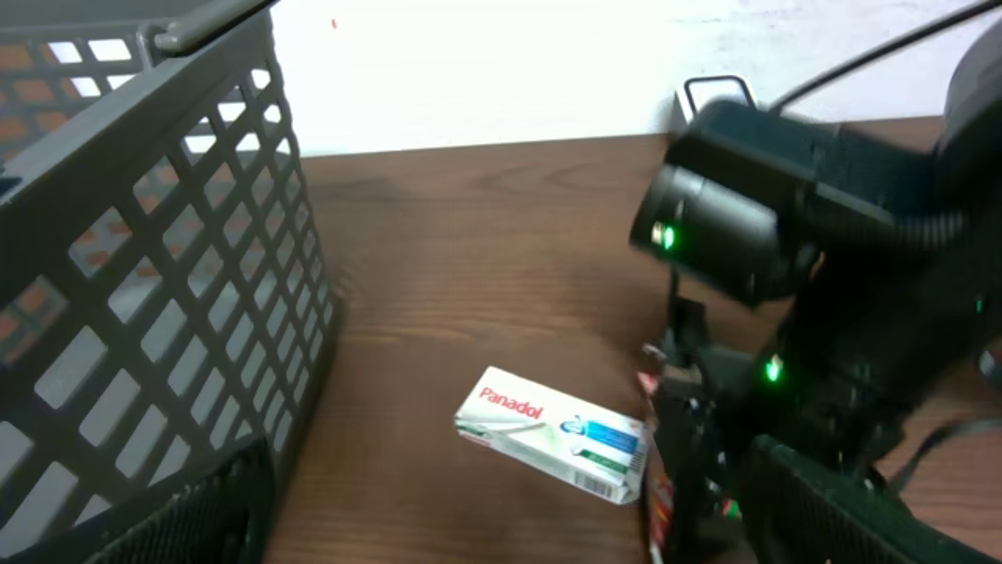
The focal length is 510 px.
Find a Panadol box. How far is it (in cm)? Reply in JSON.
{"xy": [520, 417], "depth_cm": 34.9}
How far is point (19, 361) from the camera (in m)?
0.14
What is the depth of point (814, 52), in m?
0.61
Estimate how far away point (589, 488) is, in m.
0.33
